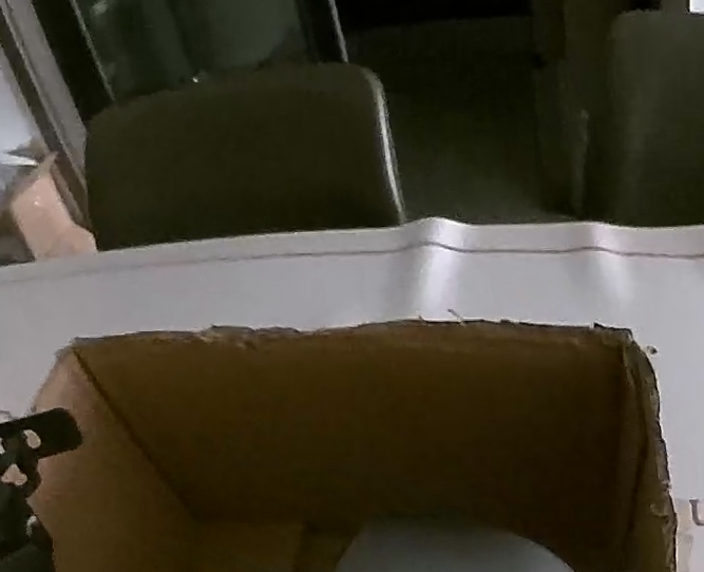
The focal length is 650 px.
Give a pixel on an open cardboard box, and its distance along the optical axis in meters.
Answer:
(355, 370), 0.218 meters

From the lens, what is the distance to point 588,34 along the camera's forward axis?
53.14 inches

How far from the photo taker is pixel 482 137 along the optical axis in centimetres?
186.9

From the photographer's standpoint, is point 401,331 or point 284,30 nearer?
point 401,331

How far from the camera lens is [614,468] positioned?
216 millimetres

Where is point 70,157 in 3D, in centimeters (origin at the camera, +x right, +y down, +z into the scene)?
(-77.6, -37.9, 165.9)

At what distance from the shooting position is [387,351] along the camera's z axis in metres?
0.209

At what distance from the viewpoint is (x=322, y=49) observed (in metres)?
1.406

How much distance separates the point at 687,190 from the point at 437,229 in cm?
28.3

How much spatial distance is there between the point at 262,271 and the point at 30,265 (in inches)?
12.97

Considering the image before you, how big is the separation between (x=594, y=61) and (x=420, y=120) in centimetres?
69.2

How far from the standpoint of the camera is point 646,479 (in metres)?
0.160

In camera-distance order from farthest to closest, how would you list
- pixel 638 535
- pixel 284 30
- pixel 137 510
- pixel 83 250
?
pixel 83 250
pixel 284 30
pixel 137 510
pixel 638 535

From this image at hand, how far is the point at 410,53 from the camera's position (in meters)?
1.915

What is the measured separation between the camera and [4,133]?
5.363ft

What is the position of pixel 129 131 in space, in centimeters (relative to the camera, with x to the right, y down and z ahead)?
(-23.4, -16.9, 64.6)

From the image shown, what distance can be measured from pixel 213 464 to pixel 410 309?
206 millimetres

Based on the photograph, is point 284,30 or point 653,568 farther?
point 284,30
